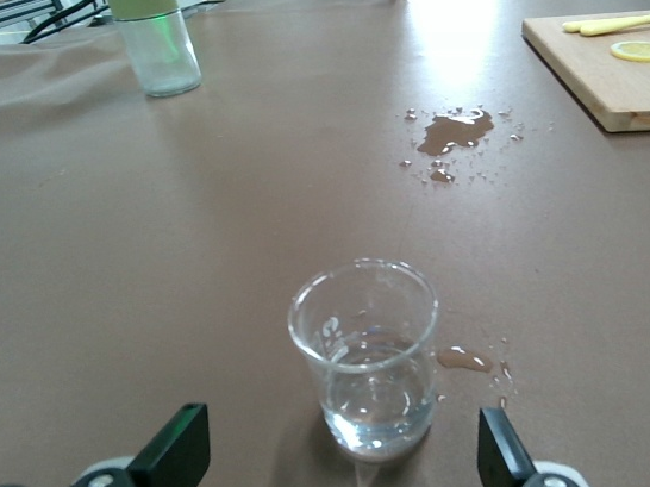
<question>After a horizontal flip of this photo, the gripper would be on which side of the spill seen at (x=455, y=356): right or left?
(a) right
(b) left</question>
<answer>a</answer>
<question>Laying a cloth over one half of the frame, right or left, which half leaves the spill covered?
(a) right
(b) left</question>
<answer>a</answer>
